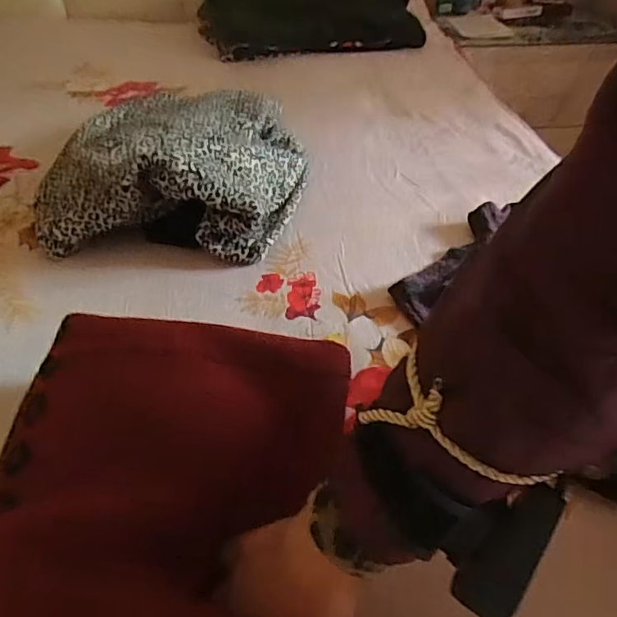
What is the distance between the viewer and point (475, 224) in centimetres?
63.0

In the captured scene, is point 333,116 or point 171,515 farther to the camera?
point 333,116

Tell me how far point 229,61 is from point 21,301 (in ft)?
2.523

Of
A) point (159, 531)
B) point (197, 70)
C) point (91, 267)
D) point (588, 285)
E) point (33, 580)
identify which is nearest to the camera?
point (588, 285)

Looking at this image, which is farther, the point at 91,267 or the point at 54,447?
the point at 91,267

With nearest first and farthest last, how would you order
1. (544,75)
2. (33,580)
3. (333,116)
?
(33,580) < (333,116) < (544,75)

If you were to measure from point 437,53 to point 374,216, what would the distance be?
0.725m

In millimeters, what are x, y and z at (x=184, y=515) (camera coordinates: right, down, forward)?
(-76, 128, 326)

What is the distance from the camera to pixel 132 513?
32.1 cm

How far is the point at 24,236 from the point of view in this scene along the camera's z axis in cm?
62.8

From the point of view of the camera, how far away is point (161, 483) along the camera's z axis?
1.099 feet

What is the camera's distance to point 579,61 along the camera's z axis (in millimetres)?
1268

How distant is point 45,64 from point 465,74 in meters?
1.018

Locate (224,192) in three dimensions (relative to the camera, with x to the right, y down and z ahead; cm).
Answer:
(-8.6, -11.9, 54.4)

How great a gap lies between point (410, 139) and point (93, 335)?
0.609 m

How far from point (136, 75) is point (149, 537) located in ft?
3.298

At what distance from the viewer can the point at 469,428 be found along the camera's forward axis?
0.725 feet

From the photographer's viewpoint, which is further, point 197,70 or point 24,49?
point 24,49

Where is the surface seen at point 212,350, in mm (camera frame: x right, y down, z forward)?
(-68, 30, 378)

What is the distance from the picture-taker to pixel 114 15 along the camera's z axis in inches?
56.24

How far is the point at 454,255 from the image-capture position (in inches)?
22.84

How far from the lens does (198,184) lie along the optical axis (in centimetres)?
53.7

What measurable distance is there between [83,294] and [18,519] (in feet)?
0.956
